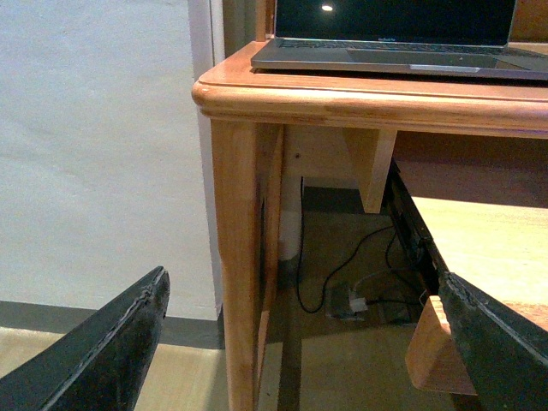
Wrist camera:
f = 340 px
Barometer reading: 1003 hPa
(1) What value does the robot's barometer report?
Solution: The barometer reports 1003 hPa.
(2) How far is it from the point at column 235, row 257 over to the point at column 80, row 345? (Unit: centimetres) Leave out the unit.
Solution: 27.7
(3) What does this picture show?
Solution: It shows a wooden desk beside a pale wall, with an open drawer on the right and the dark gripper fingers at the lower corners.
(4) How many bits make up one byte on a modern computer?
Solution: One byte is made up of eight bits.
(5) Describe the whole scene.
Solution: A reddish-brown wooden desk with a laptop on top stands next to a plain pale wall. A drawer on the right is pulled open, and dark cables lie in the shadowy space under the desk. Two dark gripper fingers reach in from the bottom corners.
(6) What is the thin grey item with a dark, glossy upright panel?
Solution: It is an open laptop.
